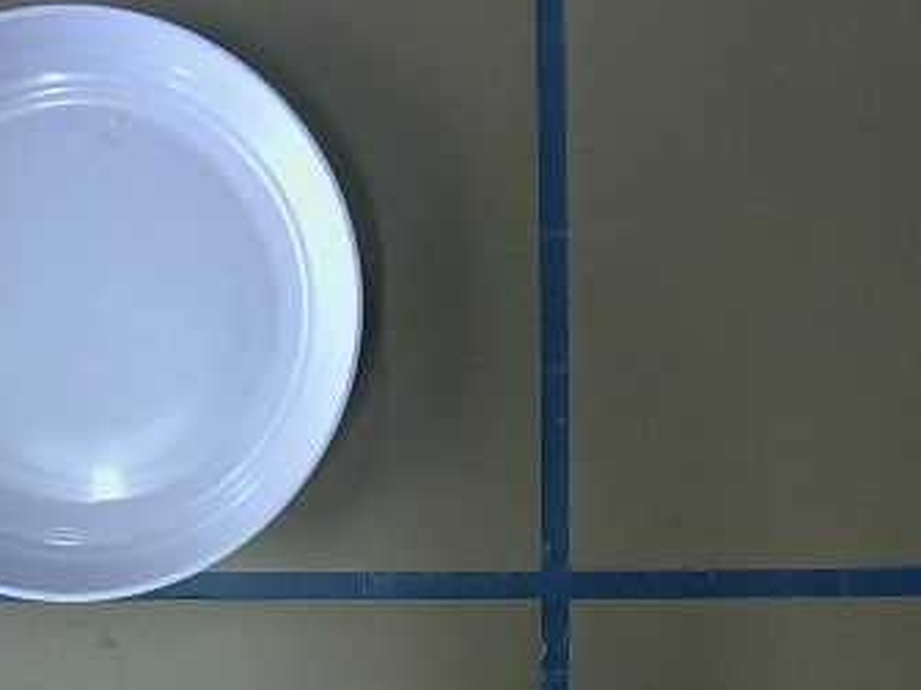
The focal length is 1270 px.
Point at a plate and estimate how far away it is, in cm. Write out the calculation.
Position in the image: (70, 273)
Endpoints: (67, 6), (67, 597)
Span in pixels = 597 - 6 = 591 px
Actual span ≈ 19.6 cm
Distance = focal length · actual span / span in pixels = 1270 · 19.6 / 591 = 42.1 cm
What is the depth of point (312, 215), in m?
0.428
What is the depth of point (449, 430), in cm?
44.1
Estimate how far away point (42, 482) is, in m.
0.447
